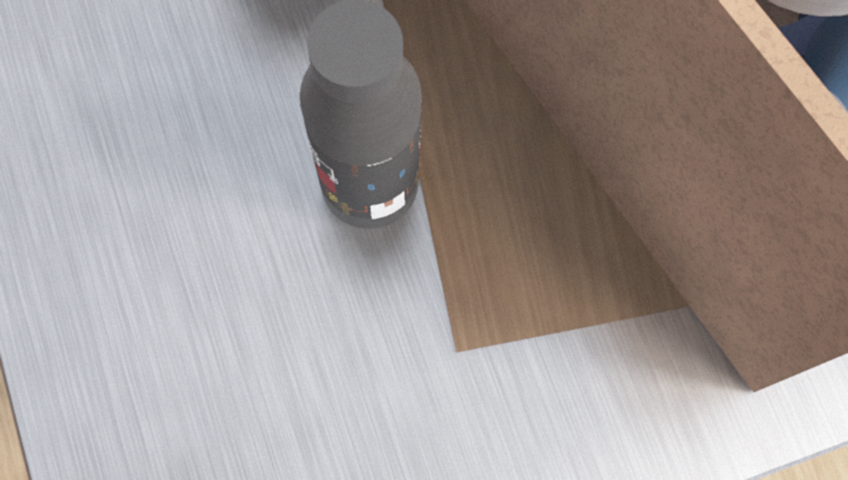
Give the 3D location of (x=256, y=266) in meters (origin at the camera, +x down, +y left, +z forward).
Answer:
(0.011, 0.071, 0.447)

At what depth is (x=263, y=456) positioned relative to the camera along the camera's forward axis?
1.395 feet

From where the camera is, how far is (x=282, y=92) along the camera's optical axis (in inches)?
18.45

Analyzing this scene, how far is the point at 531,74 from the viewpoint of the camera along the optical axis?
1.502ft

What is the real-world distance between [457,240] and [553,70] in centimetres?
8.2

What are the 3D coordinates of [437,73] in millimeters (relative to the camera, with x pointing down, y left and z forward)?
(-74, -6, 470)

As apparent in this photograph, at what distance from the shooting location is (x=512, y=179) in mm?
457

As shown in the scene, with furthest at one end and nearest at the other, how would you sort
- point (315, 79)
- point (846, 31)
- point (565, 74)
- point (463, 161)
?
point (463, 161), point (565, 74), point (846, 31), point (315, 79)

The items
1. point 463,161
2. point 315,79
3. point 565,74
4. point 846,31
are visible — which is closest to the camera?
point 315,79

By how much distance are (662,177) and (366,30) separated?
0.132 metres

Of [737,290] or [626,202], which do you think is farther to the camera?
[626,202]

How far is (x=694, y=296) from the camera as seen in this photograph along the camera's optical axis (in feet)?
1.419

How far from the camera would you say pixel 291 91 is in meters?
0.469

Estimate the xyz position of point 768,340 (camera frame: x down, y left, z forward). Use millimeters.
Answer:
(37, -128, 391)

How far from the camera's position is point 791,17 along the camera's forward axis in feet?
1.567

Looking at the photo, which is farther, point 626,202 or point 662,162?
point 626,202

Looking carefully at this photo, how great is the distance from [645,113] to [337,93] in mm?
115

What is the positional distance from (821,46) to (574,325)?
0.145 meters

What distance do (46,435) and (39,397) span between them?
0.052ft

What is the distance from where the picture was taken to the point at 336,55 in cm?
32.8

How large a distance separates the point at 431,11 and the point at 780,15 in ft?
0.519

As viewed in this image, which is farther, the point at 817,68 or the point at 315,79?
the point at 817,68

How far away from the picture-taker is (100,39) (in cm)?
47.4
